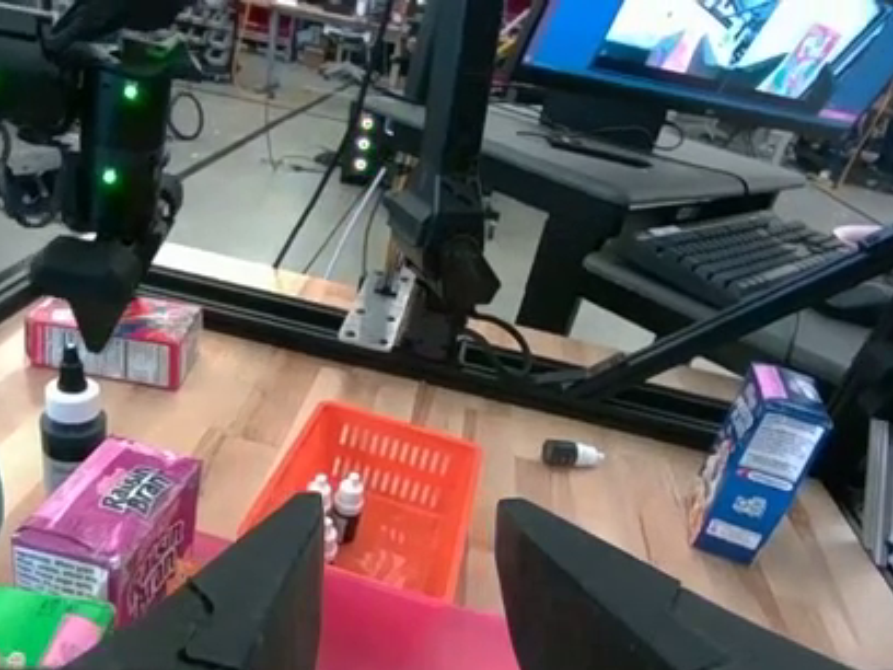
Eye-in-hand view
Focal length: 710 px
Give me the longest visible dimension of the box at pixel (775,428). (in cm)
13.5 cm

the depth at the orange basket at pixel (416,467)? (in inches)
18.8 in

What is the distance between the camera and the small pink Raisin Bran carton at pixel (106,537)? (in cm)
24.6 cm

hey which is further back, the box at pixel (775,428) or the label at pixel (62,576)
The box

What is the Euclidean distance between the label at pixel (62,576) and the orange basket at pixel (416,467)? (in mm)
276 mm

